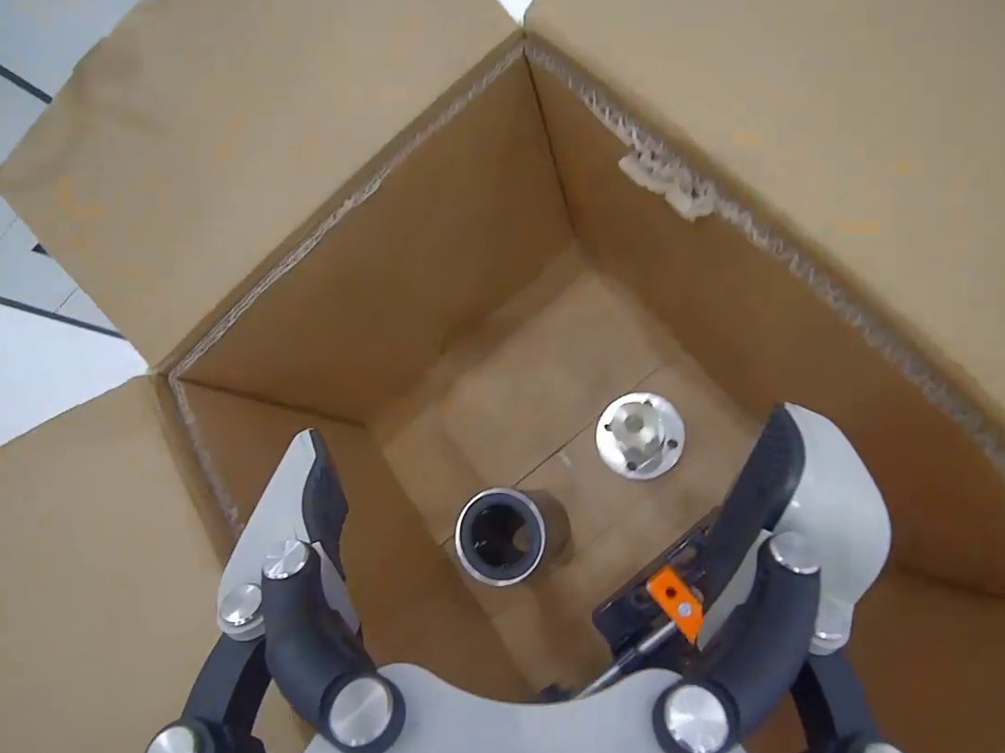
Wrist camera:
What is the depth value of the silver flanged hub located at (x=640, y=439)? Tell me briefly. 28.7 cm.
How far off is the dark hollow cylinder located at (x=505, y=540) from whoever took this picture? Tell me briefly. 26.2 cm from the camera.
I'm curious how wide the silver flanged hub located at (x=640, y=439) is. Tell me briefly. Roughly 5.6 cm.
